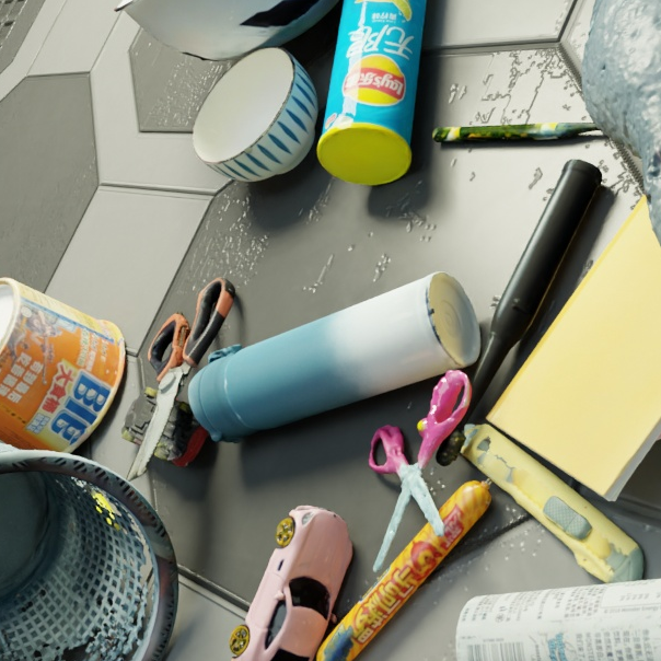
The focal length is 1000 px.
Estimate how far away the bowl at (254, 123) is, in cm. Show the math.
Opposite edges: (256, 50), (256, 182)
Actual size across the view ~ 11.2 cm
Apparent size = 182 - 50 = 132 px
Depth = focal length * actual size / apparent size = 1000 * 11.2 / 132 = 84.8 cm
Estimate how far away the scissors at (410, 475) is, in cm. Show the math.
Opposite edges: (458, 370), (376, 572)
Actual size across the view ~ 13.5 cm
Apparent size = sqrt((458 - 376)**2 + (572 - 370)**2) = 218 px
Depth = focal length * actual size / apparent size = 1000 * 13.5 / 218 = 61.9 cm
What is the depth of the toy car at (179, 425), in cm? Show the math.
Opposite edges: (132, 404), (203, 447)
Actual size across the view ~ 6.7 cm
Apparent size = sqrt((203 - 132)**2 + (447 - 404)**2) = 83 px
Depth = focal length * actual size / apparent size = 1000 * 6.7 / 83 = 80.7 cm
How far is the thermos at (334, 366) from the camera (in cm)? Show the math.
Opposite edges: (189, 407), (474, 311)
Actual size across the view ~ 20.8 cm
Apparent size = sqrt((474 - 189)**2 + (407 - 311)**2) = 301 px
Depth = focal length * actual size / apparent size = 1000 * 20.8 / 301 = 69.1 cm
